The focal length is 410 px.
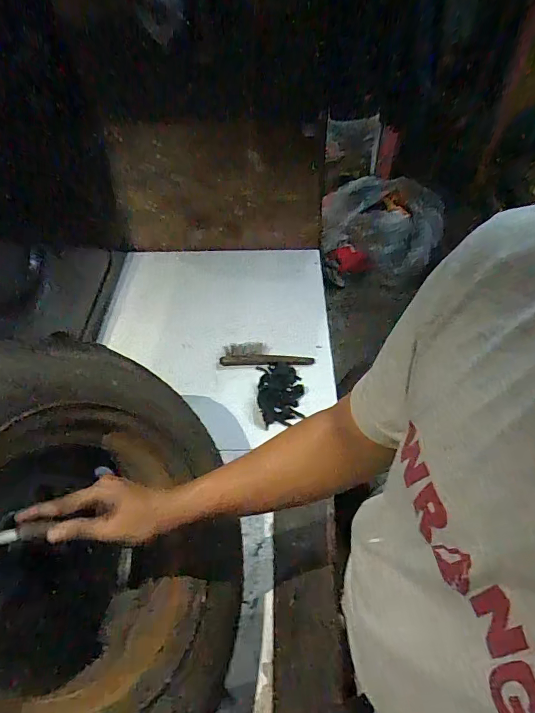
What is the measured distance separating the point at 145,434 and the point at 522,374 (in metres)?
0.48

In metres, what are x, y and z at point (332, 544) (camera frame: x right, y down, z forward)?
(0.109, 0.314, 0.695)

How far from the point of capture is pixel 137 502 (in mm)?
428

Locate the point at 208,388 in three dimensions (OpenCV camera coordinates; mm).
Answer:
(-125, 68, 885)

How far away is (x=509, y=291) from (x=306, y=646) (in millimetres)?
608

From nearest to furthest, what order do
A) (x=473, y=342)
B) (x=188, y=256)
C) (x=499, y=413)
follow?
1. (x=499, y=413)
2. (x=473, y=342)
3. (x=188, y=256)

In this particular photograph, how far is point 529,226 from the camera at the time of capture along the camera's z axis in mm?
247

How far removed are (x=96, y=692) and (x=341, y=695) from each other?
1.105ft

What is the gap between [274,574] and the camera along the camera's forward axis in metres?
0.67

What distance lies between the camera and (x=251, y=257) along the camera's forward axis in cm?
113.9

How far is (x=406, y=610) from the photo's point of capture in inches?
11.97

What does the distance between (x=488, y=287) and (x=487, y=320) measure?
0.02m

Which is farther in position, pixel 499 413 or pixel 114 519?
pixel 114 519

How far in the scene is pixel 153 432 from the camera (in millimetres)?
581

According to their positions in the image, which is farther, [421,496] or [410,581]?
[410,581]

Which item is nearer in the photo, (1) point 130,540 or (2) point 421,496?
(2) point 421,496

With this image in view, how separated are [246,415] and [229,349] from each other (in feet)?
0.52

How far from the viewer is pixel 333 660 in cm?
60.5

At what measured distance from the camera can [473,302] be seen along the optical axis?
10.04 inches

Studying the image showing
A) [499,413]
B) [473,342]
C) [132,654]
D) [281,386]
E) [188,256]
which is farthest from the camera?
[188,256]

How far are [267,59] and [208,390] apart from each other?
640 mm

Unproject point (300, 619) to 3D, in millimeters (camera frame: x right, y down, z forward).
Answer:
(51, 405, 638)

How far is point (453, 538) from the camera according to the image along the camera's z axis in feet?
0.78
